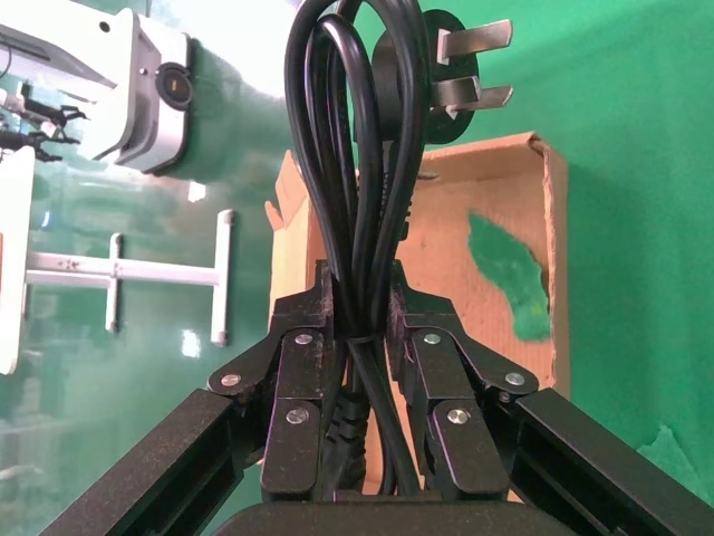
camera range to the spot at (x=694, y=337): 258 millimetres
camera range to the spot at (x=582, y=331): 292 millimetres
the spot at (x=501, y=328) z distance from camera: 319 millimetres
